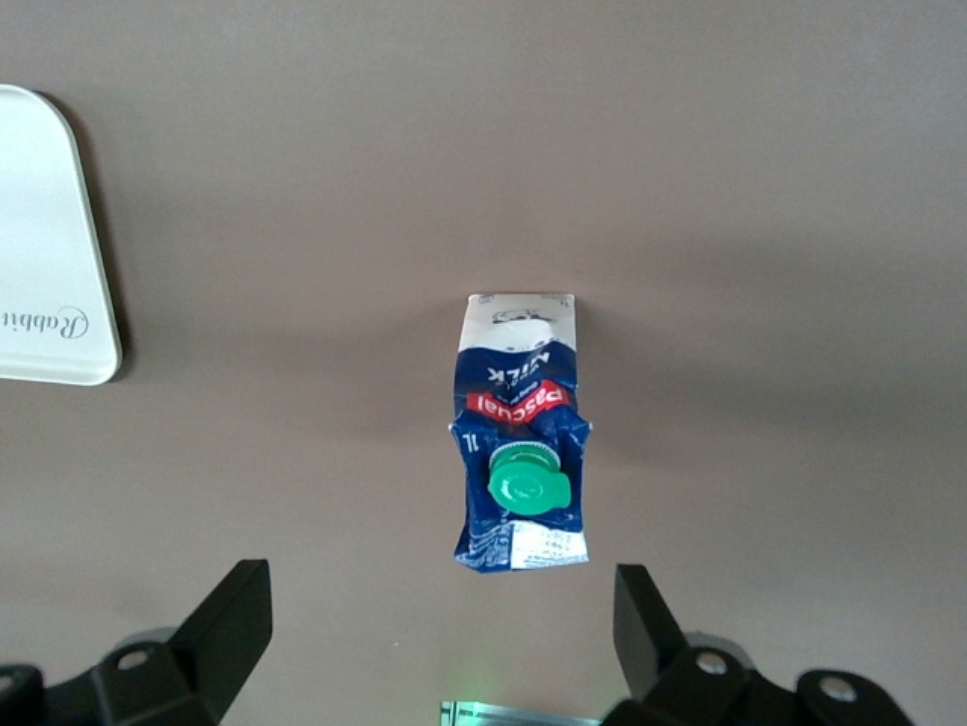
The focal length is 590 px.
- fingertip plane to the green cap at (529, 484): 3.3 inches.
